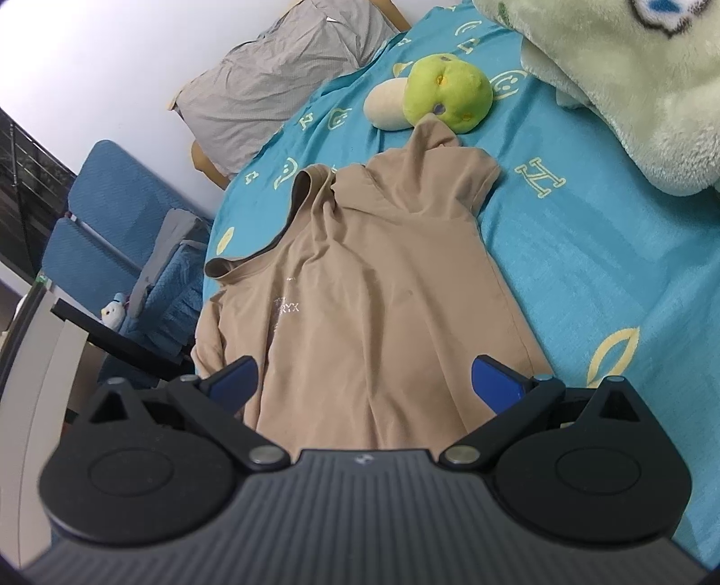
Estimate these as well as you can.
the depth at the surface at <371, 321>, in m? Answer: Around 0.273 m.
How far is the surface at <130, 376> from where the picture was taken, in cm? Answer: That's 105.3 cm.
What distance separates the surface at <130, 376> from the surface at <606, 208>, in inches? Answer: It's about 58.2 in.
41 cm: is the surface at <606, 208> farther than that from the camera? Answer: no
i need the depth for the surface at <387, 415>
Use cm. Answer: About 22.2 cm from the camera.
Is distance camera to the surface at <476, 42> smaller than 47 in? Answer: yes
